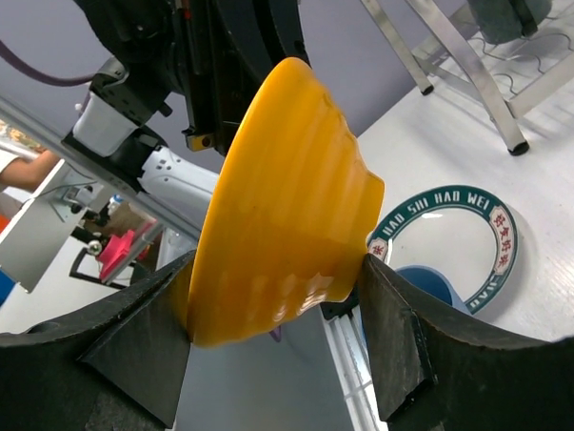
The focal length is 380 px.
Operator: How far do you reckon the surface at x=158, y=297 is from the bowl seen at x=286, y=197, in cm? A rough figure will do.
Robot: 4 cm.
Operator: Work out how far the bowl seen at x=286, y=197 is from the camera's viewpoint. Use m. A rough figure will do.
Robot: 0.11 m.
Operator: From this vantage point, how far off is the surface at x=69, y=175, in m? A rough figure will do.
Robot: 0.89 m.
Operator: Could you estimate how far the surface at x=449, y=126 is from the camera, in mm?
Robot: 591 mm.
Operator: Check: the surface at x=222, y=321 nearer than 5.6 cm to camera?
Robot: No.
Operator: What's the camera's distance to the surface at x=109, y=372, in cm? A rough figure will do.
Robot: 8 cm.
